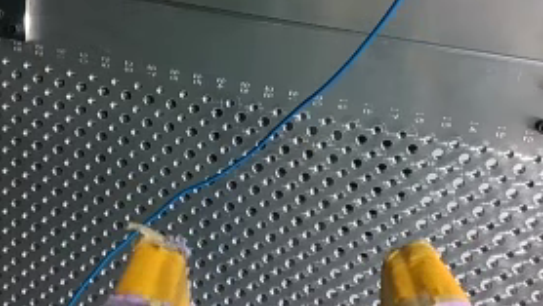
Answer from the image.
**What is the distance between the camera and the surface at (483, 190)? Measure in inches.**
18.0 in

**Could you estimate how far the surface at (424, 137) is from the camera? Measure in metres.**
0.454 m

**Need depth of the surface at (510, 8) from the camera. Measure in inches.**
16.5 in

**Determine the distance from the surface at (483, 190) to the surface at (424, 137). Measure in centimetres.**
6.2 cm

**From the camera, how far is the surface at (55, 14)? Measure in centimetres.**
49.2 cm

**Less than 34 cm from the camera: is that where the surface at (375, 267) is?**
no

